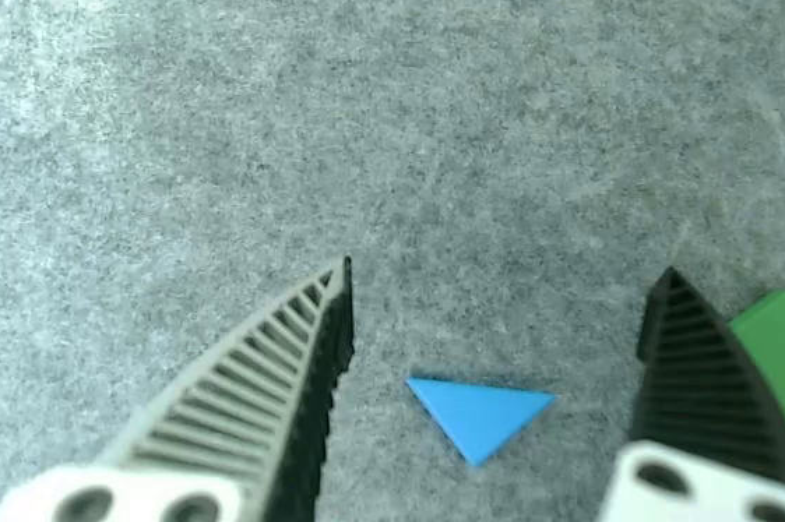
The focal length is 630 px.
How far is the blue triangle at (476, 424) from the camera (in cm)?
17.5
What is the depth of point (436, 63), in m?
0.191
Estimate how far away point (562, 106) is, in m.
0.194
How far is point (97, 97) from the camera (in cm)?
18.6
